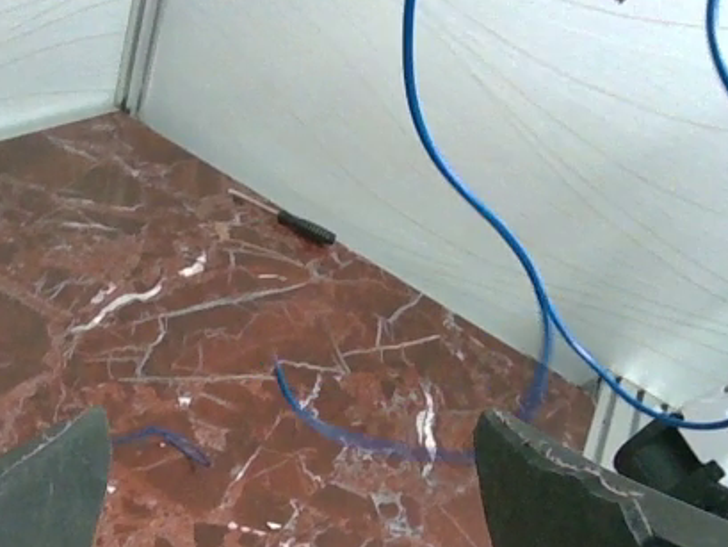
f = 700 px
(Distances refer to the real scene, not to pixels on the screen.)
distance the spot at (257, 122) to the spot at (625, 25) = 436 mm
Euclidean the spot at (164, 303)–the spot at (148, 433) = 161 mm
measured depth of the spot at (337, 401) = 616 mm
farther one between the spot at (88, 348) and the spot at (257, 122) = the spot at (257, 122)
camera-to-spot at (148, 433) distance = 505 mm
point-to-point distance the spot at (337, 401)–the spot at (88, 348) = 219 mm
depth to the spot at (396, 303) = 787 mm
